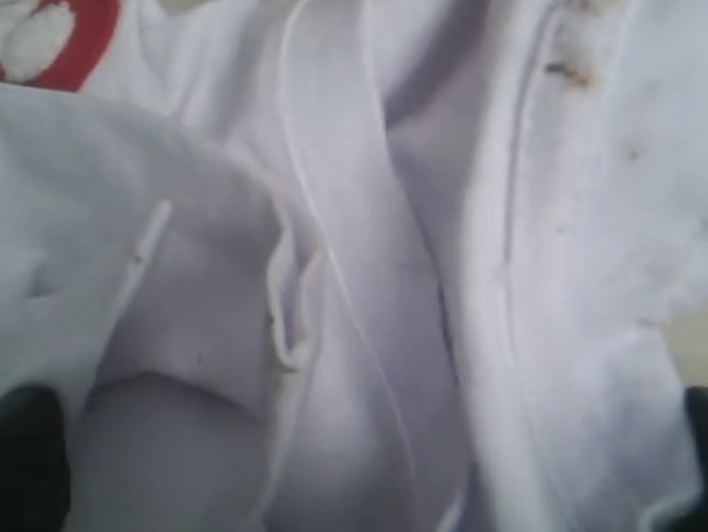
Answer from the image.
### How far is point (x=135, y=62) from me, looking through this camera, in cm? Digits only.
15.1

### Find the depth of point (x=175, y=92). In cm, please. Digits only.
14.9

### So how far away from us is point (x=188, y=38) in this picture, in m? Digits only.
0.152

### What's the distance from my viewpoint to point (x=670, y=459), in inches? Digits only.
4.3

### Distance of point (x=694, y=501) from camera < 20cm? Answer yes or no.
yes

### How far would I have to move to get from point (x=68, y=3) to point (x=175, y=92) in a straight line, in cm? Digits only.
3.5

